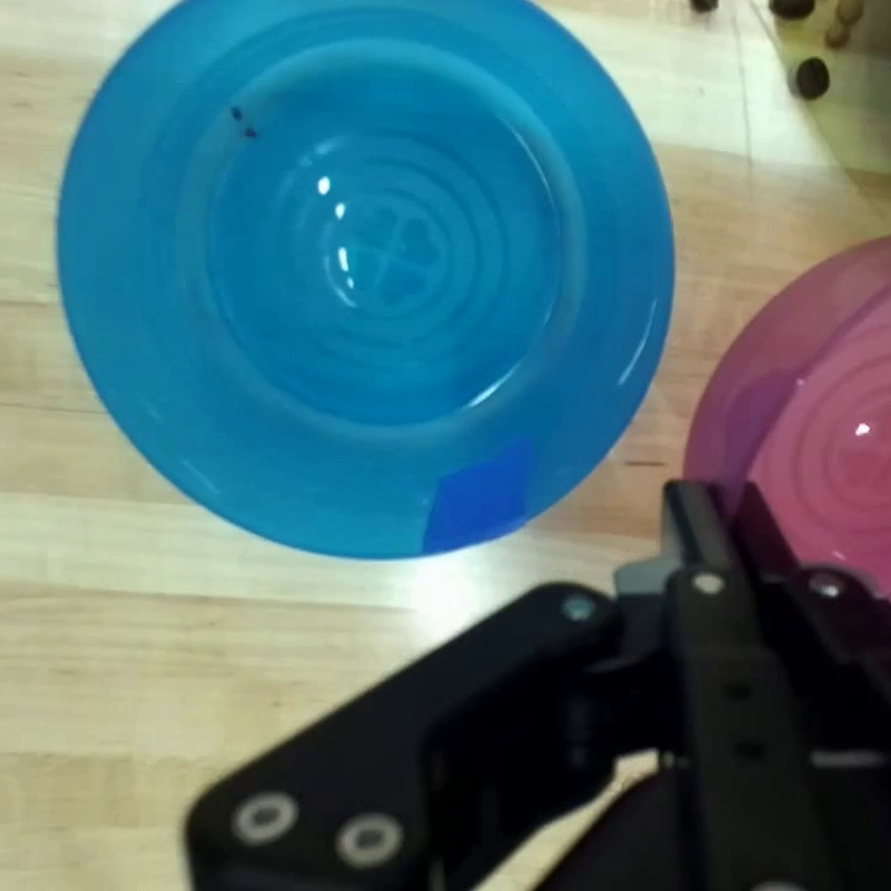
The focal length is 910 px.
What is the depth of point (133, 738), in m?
0.258
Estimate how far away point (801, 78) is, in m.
0.217
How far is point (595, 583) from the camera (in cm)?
25.9
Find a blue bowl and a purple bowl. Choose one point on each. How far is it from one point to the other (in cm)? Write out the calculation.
Blue bowl: pixel (379, 261), depth ≈ 22.1 cm
Purple bowl: pixel (886, 434), depth ≈ 19.9 cm
Gap in the image plane ≈ 12.3 cm
Depth gap = 22.1 − 19.9 = 2.2 cm
Straight-line distance = √(gap in the image plane² + depth gap²) = √(12.3² + 2.2²) = 12.5 cm
